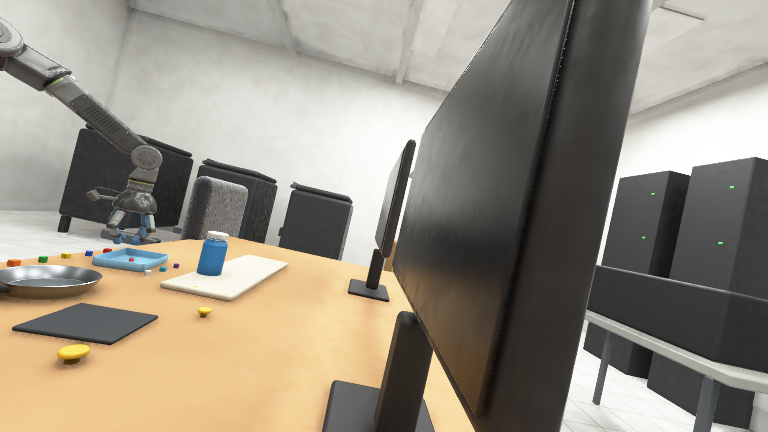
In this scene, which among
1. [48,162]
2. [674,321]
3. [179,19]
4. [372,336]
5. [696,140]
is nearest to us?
[372,336]

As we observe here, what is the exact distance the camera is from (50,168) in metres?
4.558

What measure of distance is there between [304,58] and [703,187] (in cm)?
597.0

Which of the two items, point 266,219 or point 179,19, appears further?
point 179,19

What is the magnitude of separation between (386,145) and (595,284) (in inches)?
163.86

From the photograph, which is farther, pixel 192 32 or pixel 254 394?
pixel 192 32

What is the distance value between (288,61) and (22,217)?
4.524 meters

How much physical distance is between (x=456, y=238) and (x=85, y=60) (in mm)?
7079

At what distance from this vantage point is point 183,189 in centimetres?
459.9

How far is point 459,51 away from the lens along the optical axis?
4.368 metres

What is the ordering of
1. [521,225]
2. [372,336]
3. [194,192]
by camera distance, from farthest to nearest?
[194,192] → [372,336] → [521,225]

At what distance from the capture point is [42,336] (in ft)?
1.455

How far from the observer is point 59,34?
14.000 ft

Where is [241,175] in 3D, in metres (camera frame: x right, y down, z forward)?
(-1.913, -0.544, 3.904)

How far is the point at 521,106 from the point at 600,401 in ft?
10.680

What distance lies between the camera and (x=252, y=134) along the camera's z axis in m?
5.398

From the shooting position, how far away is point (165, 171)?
161.99 inches

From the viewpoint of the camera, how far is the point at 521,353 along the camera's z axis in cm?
13.5

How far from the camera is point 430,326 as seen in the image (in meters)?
0.257

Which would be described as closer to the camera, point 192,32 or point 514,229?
point 514,229

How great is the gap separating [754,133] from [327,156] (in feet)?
18.626

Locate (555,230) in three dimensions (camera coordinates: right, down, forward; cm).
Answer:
(7.9, 0.7, 13.4)

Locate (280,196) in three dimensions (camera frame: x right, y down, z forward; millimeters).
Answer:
(-1930, -364, 5423)
